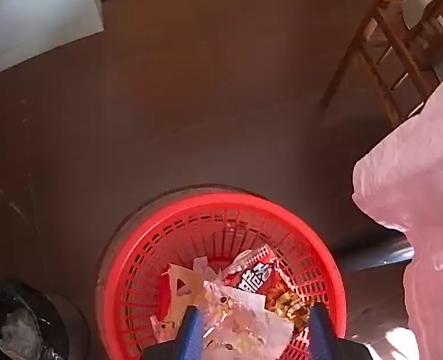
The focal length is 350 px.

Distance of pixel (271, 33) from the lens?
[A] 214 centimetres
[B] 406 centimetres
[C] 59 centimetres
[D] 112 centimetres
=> [D]
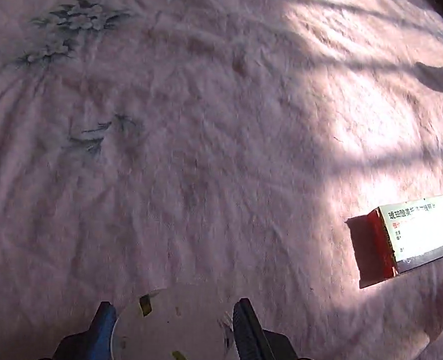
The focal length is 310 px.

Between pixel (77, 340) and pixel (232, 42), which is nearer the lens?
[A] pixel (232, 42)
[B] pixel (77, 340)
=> [B]
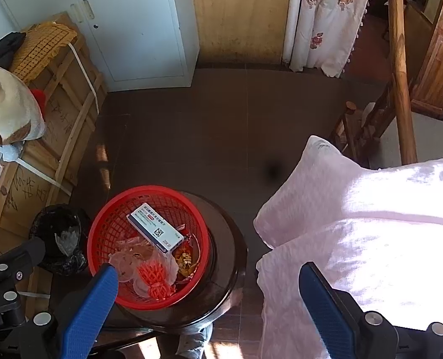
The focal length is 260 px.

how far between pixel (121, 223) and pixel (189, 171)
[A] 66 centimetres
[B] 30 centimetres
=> [A]
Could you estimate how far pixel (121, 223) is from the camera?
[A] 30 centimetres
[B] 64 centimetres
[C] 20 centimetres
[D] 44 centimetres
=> [D]
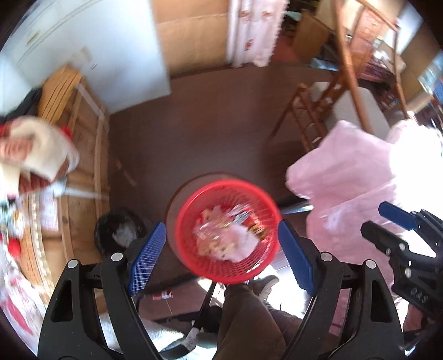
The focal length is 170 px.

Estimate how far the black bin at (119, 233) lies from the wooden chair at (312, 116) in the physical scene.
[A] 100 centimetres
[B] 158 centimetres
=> [A]
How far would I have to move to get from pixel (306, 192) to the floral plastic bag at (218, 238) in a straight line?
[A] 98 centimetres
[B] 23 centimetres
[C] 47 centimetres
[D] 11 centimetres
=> [B]
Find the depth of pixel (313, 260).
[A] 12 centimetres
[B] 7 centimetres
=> [B]
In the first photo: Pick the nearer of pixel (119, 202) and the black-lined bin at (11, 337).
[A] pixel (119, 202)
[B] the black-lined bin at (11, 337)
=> [B]
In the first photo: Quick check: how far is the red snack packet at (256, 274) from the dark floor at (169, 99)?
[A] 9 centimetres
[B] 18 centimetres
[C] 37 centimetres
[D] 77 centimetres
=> [D]
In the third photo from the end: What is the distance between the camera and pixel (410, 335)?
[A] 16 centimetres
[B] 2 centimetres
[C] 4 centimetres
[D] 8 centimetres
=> [A]
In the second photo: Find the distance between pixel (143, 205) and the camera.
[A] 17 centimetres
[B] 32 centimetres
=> [A]
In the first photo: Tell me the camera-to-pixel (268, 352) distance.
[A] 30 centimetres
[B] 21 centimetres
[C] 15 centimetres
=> [A]
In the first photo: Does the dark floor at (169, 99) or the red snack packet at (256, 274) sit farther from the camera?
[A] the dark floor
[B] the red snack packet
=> [A]
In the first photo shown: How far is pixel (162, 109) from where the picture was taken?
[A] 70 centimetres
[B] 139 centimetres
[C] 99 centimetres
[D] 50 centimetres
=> [C]
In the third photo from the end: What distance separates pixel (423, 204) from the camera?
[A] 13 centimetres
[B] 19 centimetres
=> [B]
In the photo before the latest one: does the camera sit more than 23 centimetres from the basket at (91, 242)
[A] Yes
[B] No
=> [A]
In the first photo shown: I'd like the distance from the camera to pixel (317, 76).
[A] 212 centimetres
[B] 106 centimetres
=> [B]
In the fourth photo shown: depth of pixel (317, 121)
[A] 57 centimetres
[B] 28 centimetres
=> [A]
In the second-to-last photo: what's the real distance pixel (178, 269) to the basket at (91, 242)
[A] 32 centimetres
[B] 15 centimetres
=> [B]
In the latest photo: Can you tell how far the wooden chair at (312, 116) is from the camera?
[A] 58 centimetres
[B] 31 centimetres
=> [A]
